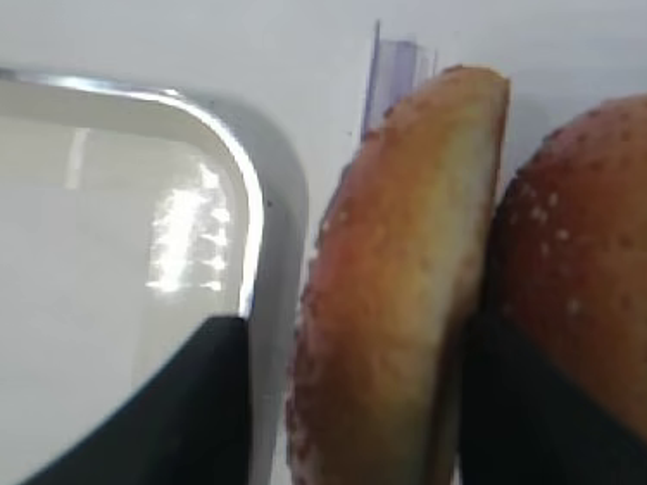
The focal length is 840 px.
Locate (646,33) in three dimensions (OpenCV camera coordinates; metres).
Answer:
(0.080, -0.052, 0.205)

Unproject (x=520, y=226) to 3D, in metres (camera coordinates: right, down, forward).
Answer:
(0.034, -0.003, 0.146)

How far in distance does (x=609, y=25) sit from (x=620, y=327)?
11.2 cm

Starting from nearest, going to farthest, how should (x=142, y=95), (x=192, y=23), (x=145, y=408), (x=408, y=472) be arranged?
1. (x=145, y=408)
2. (x=408, y=472)
3. (x=142, y=95)
4. (x=192, y=23)

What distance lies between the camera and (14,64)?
21.8 centimetres

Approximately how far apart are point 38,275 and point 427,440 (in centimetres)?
13.9

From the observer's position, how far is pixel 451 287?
0.367ft

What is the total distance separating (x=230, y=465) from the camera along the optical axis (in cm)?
10.8

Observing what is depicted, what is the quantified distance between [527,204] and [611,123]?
0.78 inches

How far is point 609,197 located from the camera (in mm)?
130

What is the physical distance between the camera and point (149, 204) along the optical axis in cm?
21.7

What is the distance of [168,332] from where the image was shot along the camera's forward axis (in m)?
0.219

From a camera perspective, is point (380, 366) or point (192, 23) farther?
point (192, 23)

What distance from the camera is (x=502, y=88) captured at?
13.3 cm

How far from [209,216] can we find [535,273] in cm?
10.3

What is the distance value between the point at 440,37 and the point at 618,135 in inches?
3.27

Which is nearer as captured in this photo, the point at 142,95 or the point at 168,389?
the point at 168,389

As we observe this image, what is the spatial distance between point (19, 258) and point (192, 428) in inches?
5.77

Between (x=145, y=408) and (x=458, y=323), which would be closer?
(x=145, y=408)

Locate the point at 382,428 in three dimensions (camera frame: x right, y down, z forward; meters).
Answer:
(0.008, 0.025, 0.113)

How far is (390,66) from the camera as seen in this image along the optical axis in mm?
212

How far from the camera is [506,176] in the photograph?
21.1 cm

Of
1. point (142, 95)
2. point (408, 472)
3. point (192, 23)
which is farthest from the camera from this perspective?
point (192, 23)
